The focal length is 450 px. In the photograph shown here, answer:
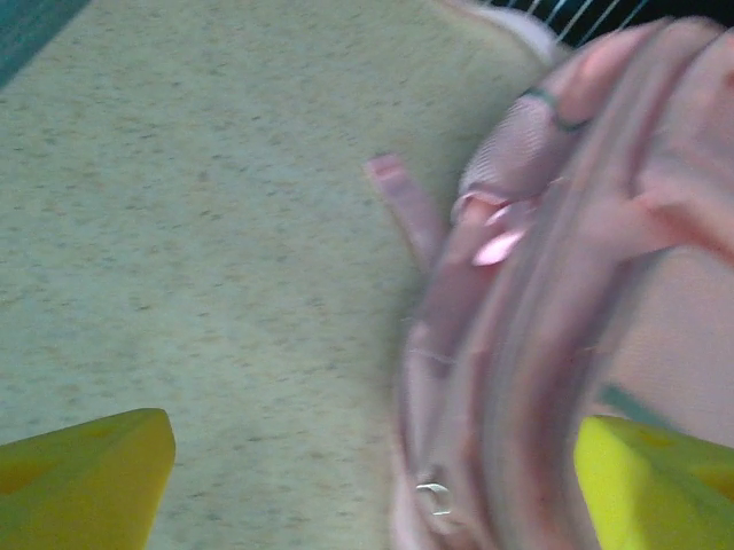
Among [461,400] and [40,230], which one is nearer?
[461,400]

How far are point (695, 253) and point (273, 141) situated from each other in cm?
24.2

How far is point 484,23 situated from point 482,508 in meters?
0.381

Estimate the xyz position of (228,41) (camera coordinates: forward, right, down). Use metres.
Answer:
(0.309, -0.096, -0.163)

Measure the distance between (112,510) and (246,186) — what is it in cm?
22.3

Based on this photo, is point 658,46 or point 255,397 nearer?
point 255,397

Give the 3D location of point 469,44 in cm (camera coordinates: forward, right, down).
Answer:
(37.2, 8.6, -19.4)

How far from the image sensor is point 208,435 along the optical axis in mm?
222

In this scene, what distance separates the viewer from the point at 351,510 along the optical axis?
0.746ft

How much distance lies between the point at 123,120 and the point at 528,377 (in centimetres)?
26.9

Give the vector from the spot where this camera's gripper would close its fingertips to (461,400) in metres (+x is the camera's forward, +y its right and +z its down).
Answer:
(0.101, 0.040, 0.021)

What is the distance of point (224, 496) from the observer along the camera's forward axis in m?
0.215

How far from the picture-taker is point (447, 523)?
185mm

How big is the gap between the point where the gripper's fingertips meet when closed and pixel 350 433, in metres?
0.157

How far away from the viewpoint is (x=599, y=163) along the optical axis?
0.234 metres

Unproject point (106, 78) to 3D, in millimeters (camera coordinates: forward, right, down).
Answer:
(275, -163, -122)

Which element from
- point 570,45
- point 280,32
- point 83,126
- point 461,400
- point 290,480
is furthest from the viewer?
point 570,45

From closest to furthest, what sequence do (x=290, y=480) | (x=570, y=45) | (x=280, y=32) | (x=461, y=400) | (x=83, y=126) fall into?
(x=461, y=400) → (x=290, y=480) → (x=83, y=126) → (x=280, y=32) → (x=570, y=45)

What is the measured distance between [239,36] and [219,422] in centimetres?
25.9

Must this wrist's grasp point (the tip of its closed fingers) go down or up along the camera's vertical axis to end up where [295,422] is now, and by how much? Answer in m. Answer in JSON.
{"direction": "down", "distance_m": 0.044}

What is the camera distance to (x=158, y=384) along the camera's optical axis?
22.5 centimetres

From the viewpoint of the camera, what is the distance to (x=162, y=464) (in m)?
0.091

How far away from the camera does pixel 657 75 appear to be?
0.259 metres

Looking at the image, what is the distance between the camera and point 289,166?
0.287m

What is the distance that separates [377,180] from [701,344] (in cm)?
19.8

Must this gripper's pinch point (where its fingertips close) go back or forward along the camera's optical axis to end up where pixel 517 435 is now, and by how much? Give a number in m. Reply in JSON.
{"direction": "forward", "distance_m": 0.087}

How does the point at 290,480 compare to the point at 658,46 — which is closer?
the point at 290,480
